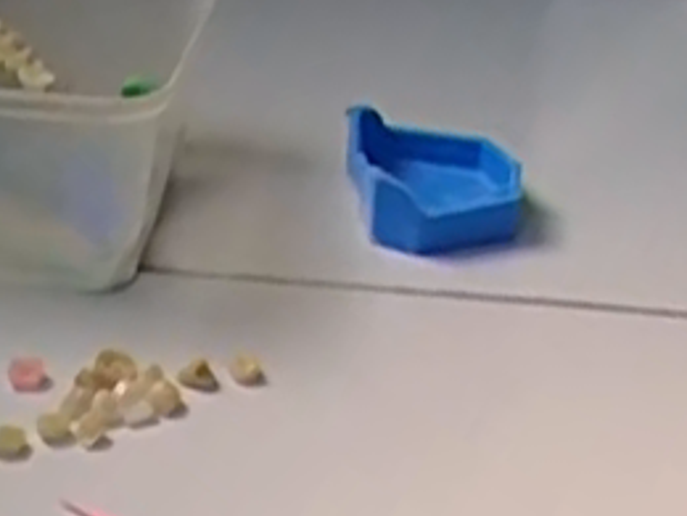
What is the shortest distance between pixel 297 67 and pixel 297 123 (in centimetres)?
5.7

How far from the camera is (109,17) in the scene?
0.58m

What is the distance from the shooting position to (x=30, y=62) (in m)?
0.56

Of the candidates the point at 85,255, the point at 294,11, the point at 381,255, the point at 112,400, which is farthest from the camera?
the point at 294,11

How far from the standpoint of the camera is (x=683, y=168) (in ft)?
3.42

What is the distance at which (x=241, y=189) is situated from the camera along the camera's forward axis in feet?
1.90

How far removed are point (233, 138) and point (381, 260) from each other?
0.299 feet

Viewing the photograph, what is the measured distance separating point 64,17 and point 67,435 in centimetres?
22.6

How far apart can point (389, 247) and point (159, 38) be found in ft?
0.43

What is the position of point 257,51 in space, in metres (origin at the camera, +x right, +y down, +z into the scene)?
(-0.064, -0.153, 1.104)

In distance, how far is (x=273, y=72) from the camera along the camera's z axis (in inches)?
43.60

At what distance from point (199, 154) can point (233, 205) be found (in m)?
0.03

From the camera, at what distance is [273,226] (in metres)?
0.57

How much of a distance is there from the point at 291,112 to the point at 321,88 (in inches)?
1.47

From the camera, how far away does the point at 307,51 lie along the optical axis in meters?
1.08

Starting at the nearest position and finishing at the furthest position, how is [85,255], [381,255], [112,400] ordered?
[112,400] → [85,255] → [381,255]

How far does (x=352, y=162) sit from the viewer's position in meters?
0.57

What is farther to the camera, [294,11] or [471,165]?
[294,11]

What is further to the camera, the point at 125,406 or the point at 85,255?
the point at 85,255

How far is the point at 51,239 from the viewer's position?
0.49 m

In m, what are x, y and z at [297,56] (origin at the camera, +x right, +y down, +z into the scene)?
(-0.034, -0.148, 1.092)

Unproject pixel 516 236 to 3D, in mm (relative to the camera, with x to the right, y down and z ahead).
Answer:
(65, -8, 555)

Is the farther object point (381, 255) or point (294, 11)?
point (294, 11)
